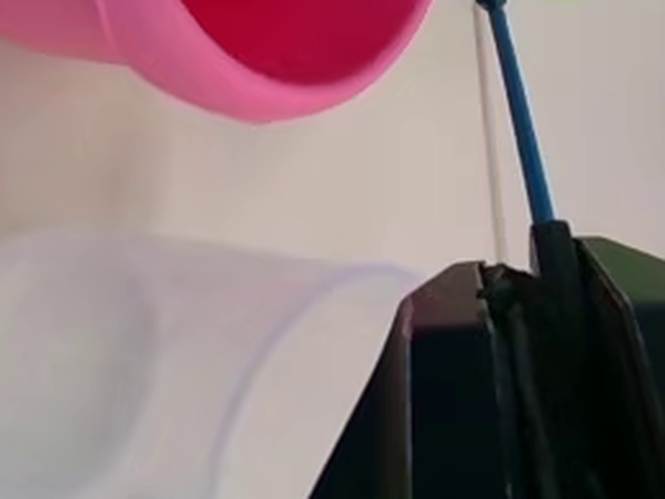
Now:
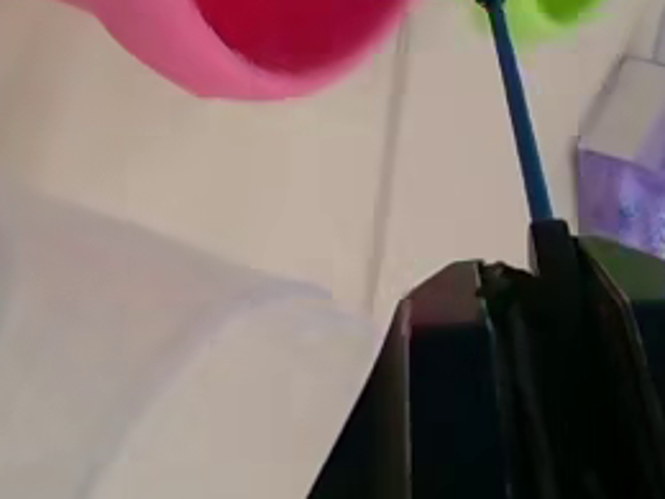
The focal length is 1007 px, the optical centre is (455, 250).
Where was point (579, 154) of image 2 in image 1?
out of view
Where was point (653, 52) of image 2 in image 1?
out of view
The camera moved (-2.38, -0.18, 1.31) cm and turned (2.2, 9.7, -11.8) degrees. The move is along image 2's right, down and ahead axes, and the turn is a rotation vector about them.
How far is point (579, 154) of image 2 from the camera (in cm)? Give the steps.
Same point in image 1: out of view, so can't triangulate
Depth ~ 67.8 cm
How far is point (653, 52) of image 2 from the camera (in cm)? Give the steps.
Same point in image 1: out of view, so can't triangulate
Depth ~ 78.3 cm
